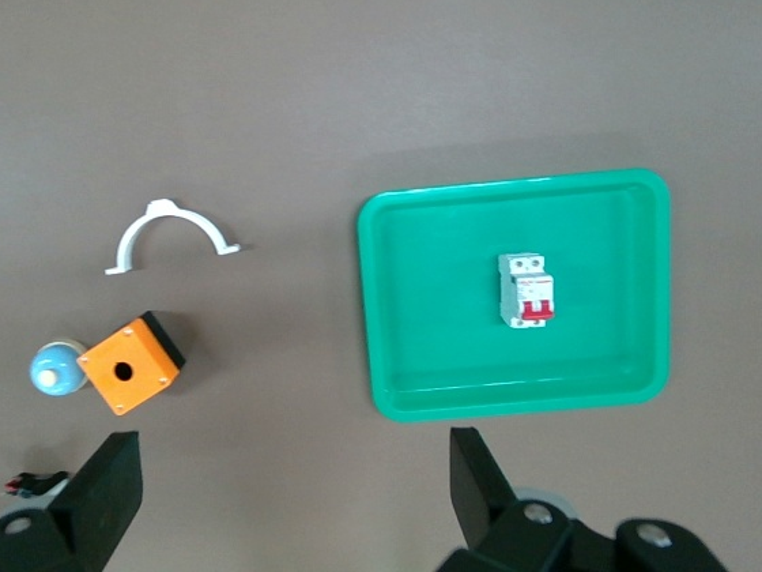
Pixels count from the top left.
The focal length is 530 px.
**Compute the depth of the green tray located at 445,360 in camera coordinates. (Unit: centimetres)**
Approximately 61.5 cm.

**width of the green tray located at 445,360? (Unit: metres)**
roughly 0.329 m

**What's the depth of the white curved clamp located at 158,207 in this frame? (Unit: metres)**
I'd estimate 0.582 m.

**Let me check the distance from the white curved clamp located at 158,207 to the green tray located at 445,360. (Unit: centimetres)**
Just about 37.1 cm.

